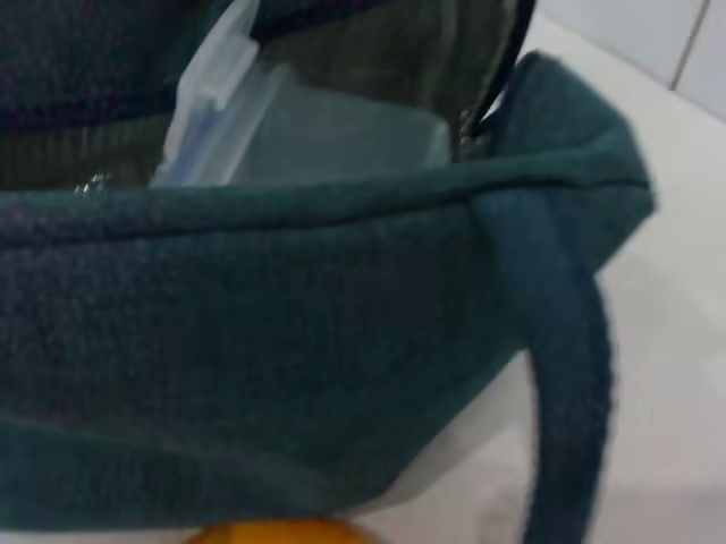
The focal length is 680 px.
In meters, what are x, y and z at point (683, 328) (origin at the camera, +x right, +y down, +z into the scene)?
(0.132, 0.023, 0.291)

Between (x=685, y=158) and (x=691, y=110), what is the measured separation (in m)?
0.040

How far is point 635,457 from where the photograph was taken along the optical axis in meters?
0.259

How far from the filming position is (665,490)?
0.251 meters

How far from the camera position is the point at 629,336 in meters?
0.290

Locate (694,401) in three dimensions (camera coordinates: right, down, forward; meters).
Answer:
(0.127, 0.050, 0.272)

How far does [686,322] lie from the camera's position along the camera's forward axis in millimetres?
293

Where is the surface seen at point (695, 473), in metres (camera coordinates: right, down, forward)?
(0.120, 0.073, 0.255)

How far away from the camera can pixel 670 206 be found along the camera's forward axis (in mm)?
330

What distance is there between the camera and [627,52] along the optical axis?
15.67 inches

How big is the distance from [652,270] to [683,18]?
13.9 cm

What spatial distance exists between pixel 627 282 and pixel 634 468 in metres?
0.086

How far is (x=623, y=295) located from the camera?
0.303 m

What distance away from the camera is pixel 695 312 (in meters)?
0.295

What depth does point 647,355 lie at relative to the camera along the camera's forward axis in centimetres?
28.5
